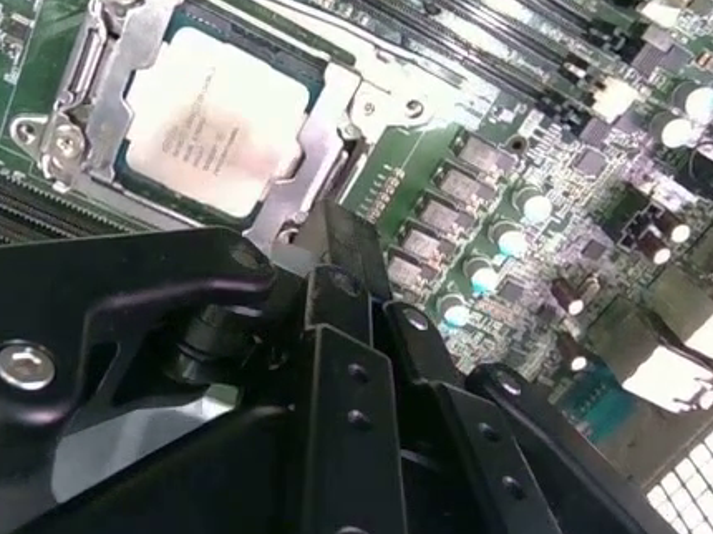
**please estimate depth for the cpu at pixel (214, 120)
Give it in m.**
0.176 m

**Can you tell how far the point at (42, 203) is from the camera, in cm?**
18.9 cm

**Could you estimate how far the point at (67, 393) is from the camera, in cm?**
6.7 cm

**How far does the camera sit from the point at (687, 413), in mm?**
210 mm

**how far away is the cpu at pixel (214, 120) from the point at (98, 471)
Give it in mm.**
104 mm

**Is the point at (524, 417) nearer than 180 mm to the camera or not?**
Yes

